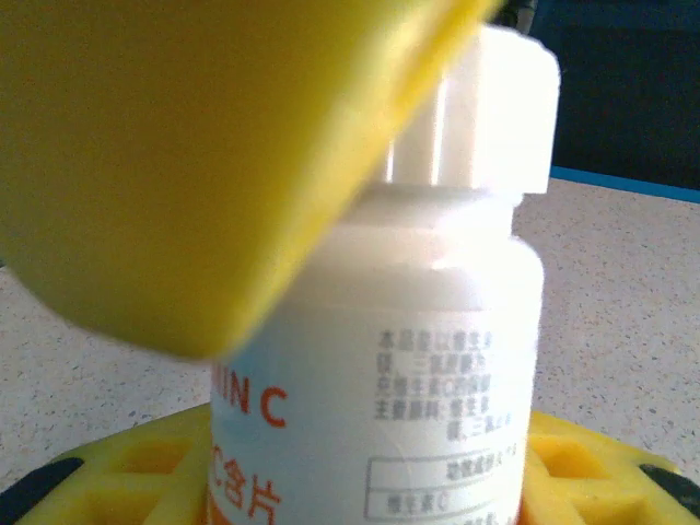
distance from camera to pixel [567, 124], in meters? 0.566 meters, roughly.
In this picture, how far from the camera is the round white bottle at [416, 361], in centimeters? Roughly 4.1 centimeters.
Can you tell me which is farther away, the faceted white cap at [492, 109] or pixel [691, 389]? Looks like pixel [691, 389].
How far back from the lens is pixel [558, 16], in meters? Estimated at 0.511 meters.
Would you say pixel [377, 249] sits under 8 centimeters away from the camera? Yes
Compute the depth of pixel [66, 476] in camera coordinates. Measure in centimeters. The depth is 5.8 centimeters.
